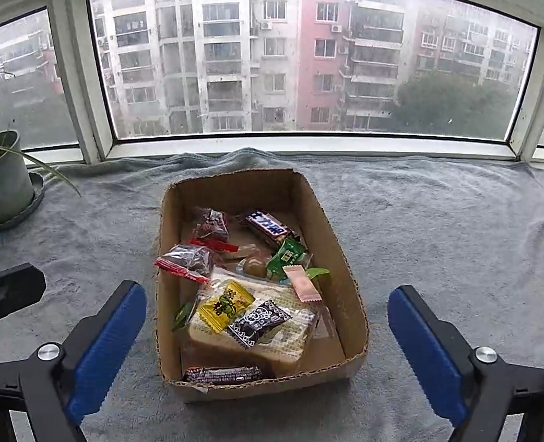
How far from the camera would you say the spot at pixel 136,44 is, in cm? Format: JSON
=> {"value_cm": 43.4}
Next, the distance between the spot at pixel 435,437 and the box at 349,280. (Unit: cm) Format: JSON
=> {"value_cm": 18.2}
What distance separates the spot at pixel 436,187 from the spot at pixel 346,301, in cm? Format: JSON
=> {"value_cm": 31.6}
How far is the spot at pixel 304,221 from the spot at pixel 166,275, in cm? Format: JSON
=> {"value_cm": 18.1}
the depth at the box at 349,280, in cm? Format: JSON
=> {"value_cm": 29.2}
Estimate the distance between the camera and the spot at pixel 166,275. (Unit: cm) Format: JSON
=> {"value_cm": 30.9}
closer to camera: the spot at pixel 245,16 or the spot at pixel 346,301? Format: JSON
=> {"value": "spot at pixel 346,301"}
